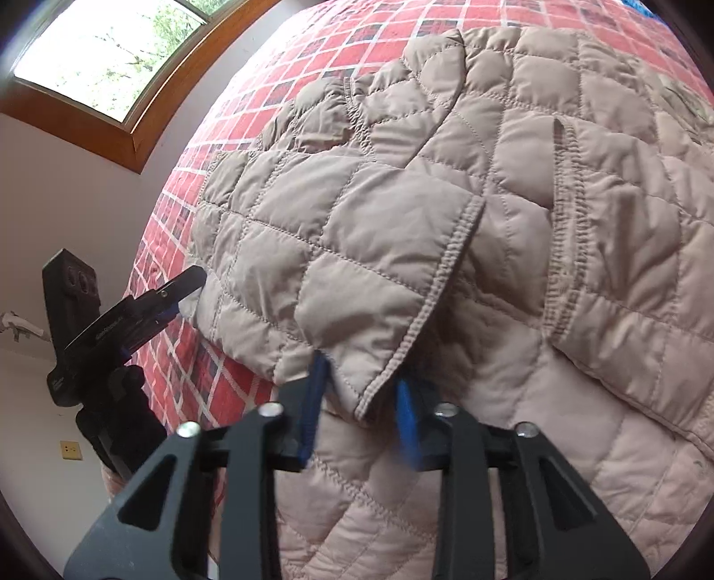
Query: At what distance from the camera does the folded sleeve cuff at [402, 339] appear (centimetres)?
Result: Depth: 10.4 cm.
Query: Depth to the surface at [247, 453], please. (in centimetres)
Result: The surface at [247, 453] sits about 6.1 cm away.
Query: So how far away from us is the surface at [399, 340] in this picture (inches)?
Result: It's 4.1 in away.
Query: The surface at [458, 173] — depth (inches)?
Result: Around 5.1 in.
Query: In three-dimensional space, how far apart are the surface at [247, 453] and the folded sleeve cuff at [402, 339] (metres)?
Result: About 0.069 m, straight-line.
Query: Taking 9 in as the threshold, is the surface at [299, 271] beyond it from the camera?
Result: no
